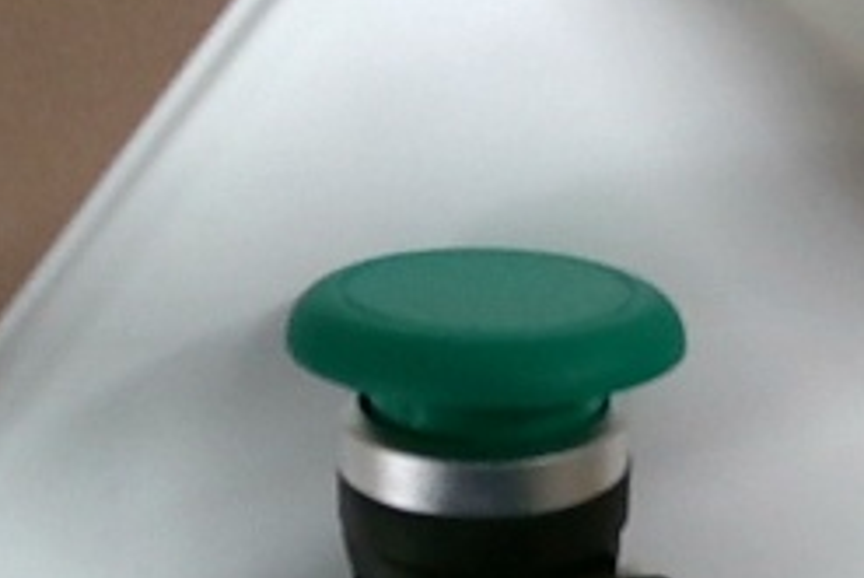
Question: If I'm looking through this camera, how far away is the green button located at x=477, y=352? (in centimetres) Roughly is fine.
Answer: Roughly 13 cm

